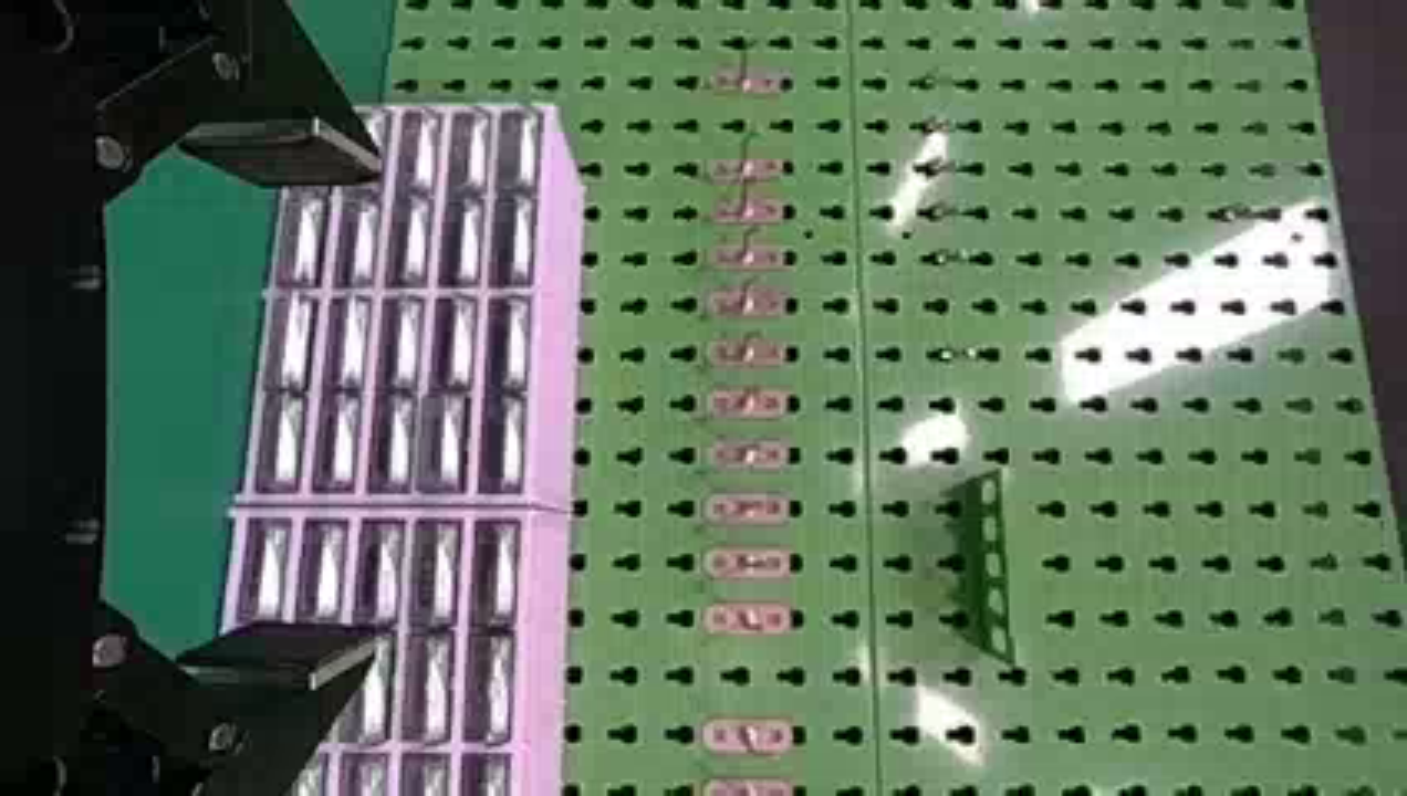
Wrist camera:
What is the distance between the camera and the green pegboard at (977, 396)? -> about 0.686 meters
